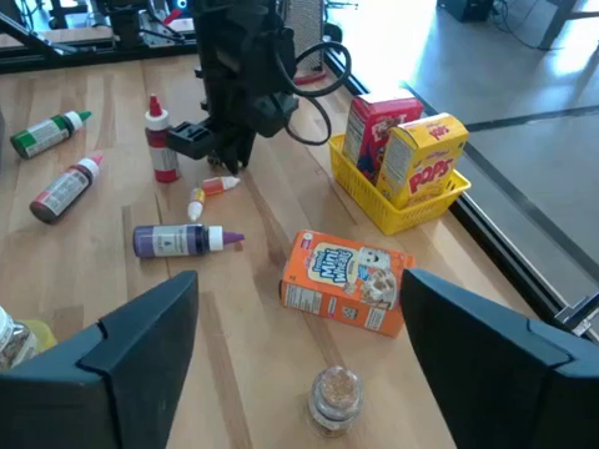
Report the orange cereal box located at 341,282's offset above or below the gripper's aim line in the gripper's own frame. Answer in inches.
down 5.4 inches
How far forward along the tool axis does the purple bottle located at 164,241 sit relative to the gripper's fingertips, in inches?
11.9 inches
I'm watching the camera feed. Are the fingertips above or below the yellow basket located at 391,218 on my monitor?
below
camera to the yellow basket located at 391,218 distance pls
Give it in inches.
18.2 inches
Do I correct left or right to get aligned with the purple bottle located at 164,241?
left
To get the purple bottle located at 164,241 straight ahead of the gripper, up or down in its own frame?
down
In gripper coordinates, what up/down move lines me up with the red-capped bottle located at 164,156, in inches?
down 1.9 inches
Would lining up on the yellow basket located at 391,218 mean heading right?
yes
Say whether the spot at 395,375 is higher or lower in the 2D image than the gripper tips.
lower
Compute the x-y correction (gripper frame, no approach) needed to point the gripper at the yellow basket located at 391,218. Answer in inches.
right 5.0 inches, down 4.1 inches
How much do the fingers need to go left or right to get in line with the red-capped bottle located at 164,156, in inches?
left 5.7 inches
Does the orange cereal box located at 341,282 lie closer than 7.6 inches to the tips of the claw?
no
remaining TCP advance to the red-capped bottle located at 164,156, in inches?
16.3 inches
